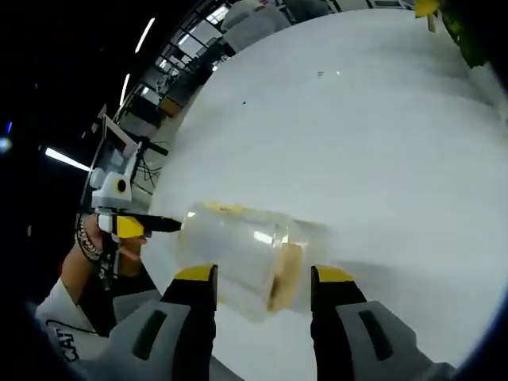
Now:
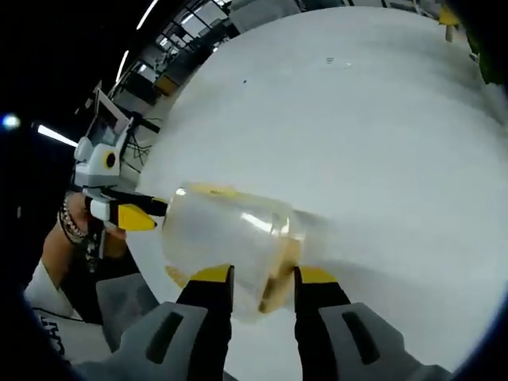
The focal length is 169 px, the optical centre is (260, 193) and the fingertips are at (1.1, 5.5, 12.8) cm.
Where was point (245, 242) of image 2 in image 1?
[251, 251]
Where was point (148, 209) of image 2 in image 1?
[160, 226]
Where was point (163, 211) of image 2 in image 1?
[176, 229]
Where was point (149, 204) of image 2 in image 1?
[160, 221]
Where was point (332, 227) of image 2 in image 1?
[333, 232]
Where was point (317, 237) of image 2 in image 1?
[318, 242]
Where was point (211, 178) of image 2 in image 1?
[219, 196]
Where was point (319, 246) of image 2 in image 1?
[321, 250]
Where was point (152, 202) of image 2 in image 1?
[162, 218]
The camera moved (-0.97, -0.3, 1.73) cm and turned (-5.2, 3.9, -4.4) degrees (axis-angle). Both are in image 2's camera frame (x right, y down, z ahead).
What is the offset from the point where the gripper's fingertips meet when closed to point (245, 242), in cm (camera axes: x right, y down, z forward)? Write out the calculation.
Match in image 1: (251, 251)
Lens distortion: too large to triangulate
Depth ≈ 13.9 cm
Right of the camera ≈ -1.3 cm
Down from the camera ≈ 4.2 cm
From the fingertips = (right, down, depth) − fingertips = (-1.3, 4.2, 13.9) − (1.1, 5.5, 12.8) = (-2.4, -1.3, 1.1) cm
If I closed now, would that point be between the fingertips? maybe
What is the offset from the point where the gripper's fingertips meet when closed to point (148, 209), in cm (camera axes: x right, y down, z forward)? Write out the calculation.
Match in image 1: (160, 226)
Lens distortion: too large to triangulate
Depth ≈ 20.7 cm
Right of the camera ≈ -16.5 cm
Down from the camera ≈ 2.3 cm
From the fingertips = (right, down, depth) − fingertips = (-16.5, 2.3, 20.7) − (1.1, 5.5, 12.8) = (-17.6, -3.2, 7.9) cm
If I closed now, would that point be between the fingertips? no
